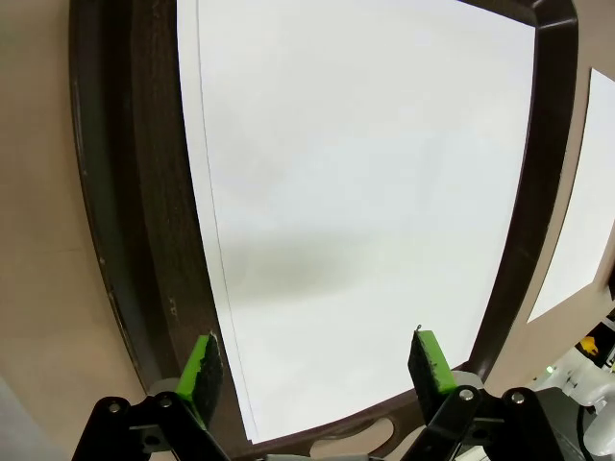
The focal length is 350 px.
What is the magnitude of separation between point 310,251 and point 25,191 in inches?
5.59

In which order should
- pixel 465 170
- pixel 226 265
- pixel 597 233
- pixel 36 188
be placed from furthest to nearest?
pixel 597 233, pixel 465 170, pixel 226 265, pixel 36 188

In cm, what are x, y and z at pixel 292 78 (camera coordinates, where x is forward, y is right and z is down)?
(13.6, -0.9, -7.1)

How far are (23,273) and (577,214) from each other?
468 mm

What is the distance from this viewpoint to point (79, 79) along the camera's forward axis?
0.304 feet

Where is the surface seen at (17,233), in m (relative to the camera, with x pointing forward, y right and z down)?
(0.115, -0.132, -0.005)

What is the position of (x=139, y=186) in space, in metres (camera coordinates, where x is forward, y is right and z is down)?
(0.130, -0.072, -0.024)

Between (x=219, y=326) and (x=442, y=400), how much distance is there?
12.1cm

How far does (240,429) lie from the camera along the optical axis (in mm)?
225

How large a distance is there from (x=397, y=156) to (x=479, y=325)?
0.663 ft

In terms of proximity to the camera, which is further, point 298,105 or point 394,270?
point 394,270

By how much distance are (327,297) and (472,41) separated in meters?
0.17

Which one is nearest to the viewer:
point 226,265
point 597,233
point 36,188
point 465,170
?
point 36,188

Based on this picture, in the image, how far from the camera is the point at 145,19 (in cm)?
10.1

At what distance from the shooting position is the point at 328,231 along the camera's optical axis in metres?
0.18

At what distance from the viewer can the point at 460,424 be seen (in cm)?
7.9

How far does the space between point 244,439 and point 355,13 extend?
11.08 inches

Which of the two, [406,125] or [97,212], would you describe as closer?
[97,212]

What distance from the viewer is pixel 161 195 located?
0.445ft

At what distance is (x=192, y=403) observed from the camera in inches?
3.87

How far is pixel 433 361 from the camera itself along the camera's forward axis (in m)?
0.11

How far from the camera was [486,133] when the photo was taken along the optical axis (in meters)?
0.19

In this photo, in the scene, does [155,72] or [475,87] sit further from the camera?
[475,87]
